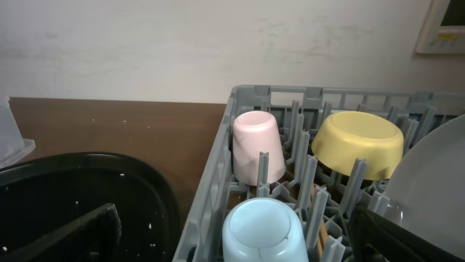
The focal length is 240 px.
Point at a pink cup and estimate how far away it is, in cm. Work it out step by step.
Pixel: (256, 134)
Opposite edges: (233, 151), (280, 144)
Size in pixels = √((280 - 233)² + (151 - 144)²) = 48 px
Real size ≈ 6.3 cm
Distance from the camera = focal length · real size / size in pixels = 240 · 6.3 / 48 = 31.5 cm
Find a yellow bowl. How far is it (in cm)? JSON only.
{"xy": [357, 135], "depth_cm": 29.4}
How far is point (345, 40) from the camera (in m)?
0.531
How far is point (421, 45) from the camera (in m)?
0.512
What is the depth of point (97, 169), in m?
0.392
